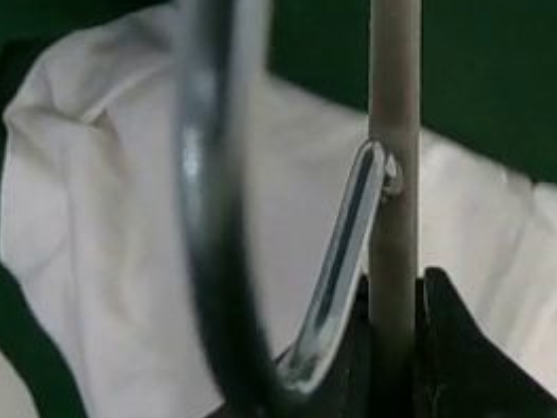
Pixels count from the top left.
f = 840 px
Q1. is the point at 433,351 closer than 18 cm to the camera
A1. Yes

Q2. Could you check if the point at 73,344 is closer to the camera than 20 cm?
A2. No

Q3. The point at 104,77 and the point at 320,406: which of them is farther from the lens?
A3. point at 104,77

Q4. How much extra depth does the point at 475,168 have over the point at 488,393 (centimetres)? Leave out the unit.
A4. 17.6

